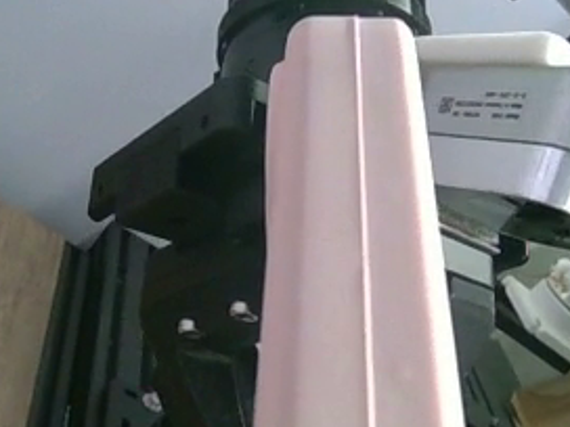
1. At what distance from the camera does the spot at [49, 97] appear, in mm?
about 704 millimeters
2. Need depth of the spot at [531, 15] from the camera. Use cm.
about 72.6 centimeters
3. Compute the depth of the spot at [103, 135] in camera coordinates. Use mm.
about 727 millimeters
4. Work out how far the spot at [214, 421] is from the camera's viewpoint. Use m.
about 0.194 meters
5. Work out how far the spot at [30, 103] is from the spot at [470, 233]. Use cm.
about 56.8 centimeters
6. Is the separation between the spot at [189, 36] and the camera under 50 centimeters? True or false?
false
